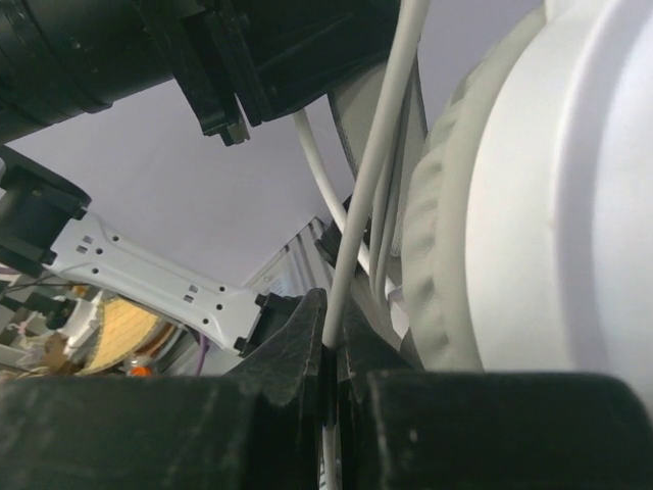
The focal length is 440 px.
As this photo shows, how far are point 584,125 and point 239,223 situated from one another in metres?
0.713

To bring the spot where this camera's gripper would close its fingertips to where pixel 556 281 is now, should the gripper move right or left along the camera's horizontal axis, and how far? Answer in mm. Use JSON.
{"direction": "right", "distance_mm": 29}

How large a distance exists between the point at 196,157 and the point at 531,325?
2.160 feet

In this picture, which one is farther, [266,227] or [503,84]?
[266,227]

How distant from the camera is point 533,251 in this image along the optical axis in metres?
0.060

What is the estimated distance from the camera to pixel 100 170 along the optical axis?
25.20 inches

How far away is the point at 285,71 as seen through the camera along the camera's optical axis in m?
0.178

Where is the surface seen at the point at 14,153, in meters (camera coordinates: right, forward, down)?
(-0.278, 0.400, -0.082)

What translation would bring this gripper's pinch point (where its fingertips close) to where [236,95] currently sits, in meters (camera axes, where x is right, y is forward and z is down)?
(-0.035, 0.017, -0.076)

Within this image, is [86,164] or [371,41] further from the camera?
[86,164]

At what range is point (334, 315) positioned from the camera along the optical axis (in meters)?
0.107

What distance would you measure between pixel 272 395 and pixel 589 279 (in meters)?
0.044

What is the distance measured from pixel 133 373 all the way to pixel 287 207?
43.1cm

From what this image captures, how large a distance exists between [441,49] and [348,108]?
53.5 centimetres

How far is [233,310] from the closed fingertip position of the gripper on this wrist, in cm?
29.5

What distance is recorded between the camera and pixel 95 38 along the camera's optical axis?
145 millimetres

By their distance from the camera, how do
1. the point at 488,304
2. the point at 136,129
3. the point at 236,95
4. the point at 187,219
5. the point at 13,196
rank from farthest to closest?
the point at 187,219, the point at 136,129, the point at 13,196, the point at 236,95, the point at 488,304

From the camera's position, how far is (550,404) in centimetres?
3.3

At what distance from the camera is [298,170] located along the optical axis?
2.351ft

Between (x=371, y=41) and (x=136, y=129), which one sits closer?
(x=371, y=41)

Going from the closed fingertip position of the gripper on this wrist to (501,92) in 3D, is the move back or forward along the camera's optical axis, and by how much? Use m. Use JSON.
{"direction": "back", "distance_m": 0.076}

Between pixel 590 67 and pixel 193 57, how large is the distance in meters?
0.124

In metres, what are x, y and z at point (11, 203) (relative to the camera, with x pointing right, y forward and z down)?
(-0.276, 0.392, -0.036)

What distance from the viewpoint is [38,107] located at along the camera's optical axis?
157mm

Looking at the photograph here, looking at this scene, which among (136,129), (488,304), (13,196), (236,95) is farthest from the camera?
(136,129)

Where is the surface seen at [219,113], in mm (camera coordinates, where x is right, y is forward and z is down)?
(-39, 162, -48)

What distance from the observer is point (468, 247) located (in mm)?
69
